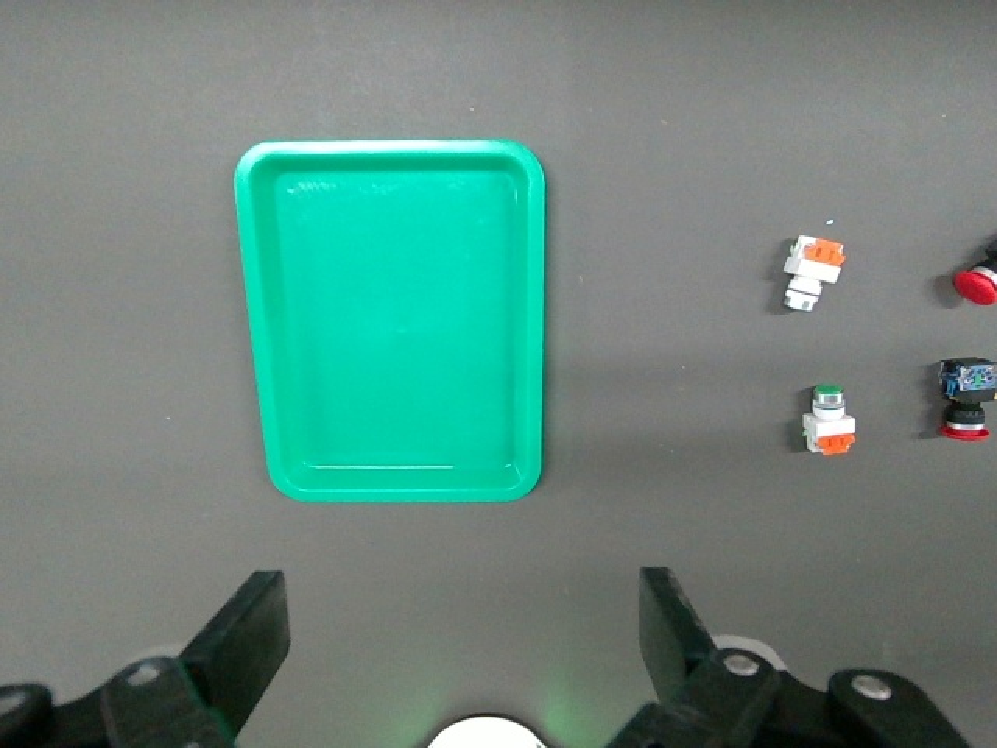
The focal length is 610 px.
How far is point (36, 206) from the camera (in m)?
0.542
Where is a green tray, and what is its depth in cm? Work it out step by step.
Position in the image: (393, 253)
Opposite edges: (390, 142), (390, 501)
Size in pixels = 501 - 142 = 359 px
True size ≈ 33.1 cm
Depth = focal length × true size / size in pixels = 610 × 33.1 / 359 = 56.2 cm
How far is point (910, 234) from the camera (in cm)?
55.0
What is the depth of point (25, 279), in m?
0.560
